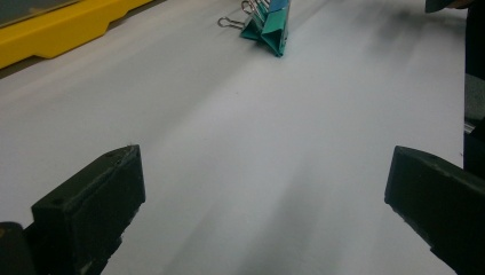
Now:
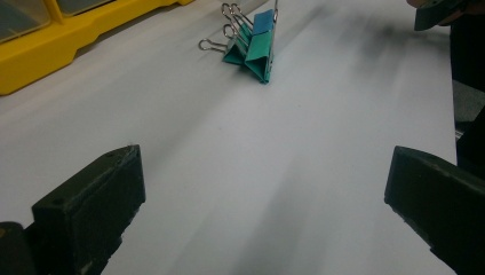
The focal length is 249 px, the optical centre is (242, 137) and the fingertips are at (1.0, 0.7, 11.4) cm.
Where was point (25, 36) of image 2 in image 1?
[67, 7]
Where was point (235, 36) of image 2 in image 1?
[252, 11]
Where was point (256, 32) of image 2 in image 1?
[272, 9]
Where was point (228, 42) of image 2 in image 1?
[245, 20]
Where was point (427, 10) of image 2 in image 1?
out of view
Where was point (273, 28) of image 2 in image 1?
[288, 6]
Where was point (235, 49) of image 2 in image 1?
[251, 25]
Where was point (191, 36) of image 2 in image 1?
[212, 14]
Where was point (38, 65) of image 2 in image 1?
[76, 34]
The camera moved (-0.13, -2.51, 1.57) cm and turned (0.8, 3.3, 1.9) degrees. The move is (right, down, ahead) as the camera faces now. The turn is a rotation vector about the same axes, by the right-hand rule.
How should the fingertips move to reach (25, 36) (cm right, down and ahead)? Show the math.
Match in image 1: (67, 7)
Lens distortion: small
Corrected for the turn = (67, 7) rotated by (-0.8, -3.3, -1.9) degrees = (42, 12)
Shift in y = 12 - 36 = -24 px
Pixels from centre = 12 - 137 = -125 px
Depth = (focal length * move down - pixels from centre * move ahead) / shift = (249 * (-2.51) - (-125) * 1.57) / (-24) = (-624.99 - (-196.25)) / (-24) = -428.74 / (-24) = 17.9 cm
Right of the camera ~ -15.7 cm
Down from the camera ~ -7.4 cm
From the fingertips = (right, down, depth) - fingertips = (-15.7, -7.4, 17.9) - (1.0, 0.7, 11.4) = (-16.7, -8.1, 6.5) cm
Between the fingers? no
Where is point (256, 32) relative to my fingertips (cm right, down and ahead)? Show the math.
Match in image 1: (272, 9)
Lens distortion: small
Corrected for the turn = (272, 9) rotated by (-0.8, -3.3, -1.9) degrees = (253, 13)
Shift in y = 13 - 32 = -19 px
Pixels from centre = 13 - 137 = -124 px
Depth = (focal length * move down - pixels from centre * move ahead) / shift = (249 * (-2.51) - (-124) * 1.57) / (-19) = (-624.99 - (-194.68)) / (-19) = -430.31 / (-19) = 22.6 cm
Right of the camera = (x - centre x) * depth / focal length = (256 - 242) * 22.6 / 249 = 1.3 cm
Down from the camera = (y - centre y) * depth / focal length = (32 - 137) * 22.6 / 249 = -9.5 cm
From the fingertips = (right, down, depth) - fingertips = (1.3, -9.5, 22.6) - (1.0, 0.7, 11.4) = (0.3, -10.2, 11.2) cm
Between the fingers? no
